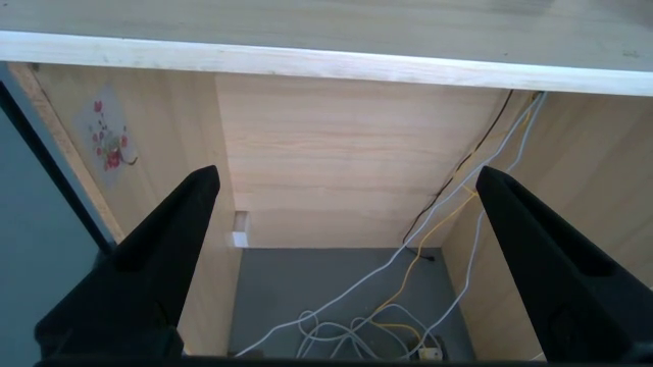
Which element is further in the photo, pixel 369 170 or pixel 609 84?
pixel 369 170

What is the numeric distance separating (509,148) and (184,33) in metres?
0.873

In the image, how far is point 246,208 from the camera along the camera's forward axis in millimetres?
1026

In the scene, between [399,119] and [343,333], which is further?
[343,333]

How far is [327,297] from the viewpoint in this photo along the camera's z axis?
3.589ft

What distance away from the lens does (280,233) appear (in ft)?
3.727

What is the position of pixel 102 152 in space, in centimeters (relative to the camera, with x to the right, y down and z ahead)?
(-21.4, -4.3, 32.8)

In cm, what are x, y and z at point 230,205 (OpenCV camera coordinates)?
(-25.9, 2.6, 93.8)

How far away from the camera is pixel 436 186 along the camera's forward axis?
1024 mm

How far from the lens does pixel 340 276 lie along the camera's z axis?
1.138 m

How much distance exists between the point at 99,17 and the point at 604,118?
2.602ft

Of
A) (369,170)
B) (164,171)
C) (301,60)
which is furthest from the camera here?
(369,170)

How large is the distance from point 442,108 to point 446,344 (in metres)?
0.721

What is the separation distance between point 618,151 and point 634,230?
0.143m

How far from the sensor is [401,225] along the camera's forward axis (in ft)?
3.800

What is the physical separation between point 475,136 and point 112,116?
0.827m

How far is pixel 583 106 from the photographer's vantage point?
2.211ft

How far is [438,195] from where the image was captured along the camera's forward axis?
1.055 meters

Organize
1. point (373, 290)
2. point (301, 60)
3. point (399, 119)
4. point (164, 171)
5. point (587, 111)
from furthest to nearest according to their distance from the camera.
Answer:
point (373, 290), point (399, 119), point (587, 111), point (164, 171), point (301, 60)

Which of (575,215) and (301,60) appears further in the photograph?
(575,215)

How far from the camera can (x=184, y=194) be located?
10.3 centimetres

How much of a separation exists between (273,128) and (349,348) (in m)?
0.679

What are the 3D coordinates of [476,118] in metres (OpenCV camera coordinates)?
(0.386, -0.195, 0.851)
